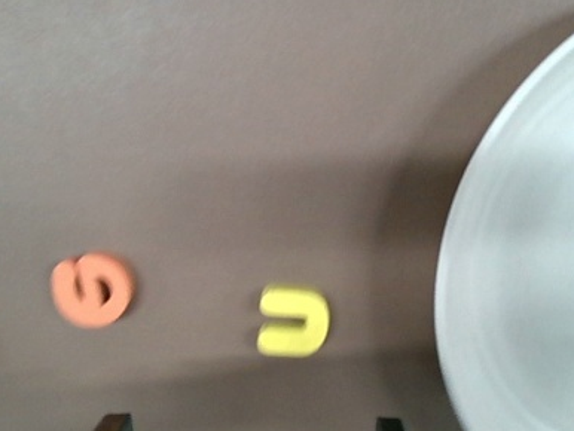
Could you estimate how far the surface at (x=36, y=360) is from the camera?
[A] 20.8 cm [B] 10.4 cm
[A]
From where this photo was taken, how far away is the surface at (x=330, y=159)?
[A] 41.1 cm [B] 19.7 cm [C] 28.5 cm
[B]
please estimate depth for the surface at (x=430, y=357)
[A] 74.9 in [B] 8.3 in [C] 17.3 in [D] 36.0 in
[B]
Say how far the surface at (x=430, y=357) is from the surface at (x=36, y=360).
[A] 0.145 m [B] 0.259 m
[A]
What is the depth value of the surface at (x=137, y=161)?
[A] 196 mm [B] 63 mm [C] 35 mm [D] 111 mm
[A]
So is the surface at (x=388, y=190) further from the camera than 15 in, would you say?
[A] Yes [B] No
[B]
